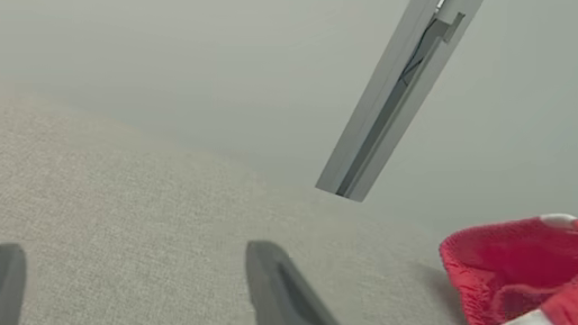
Say which is more distant from the camera: point (477, 108) or point (162, 198). Tell me briefly.
Point (477, 108) is more distant.
Say which is more distant from the camera: point (223, 57) or point (211, 238). Tell me briefly.
Point (223, 57) is more distant.
Say which is more distant from the camera: point (238, 35) or point (522, 282). Tell me briefly.
Point (238, 35) is more distant.
Tell me the distance from the viewpoint to point (34, 141). Tell me briefly.
It's about 34.8 centimetres away.
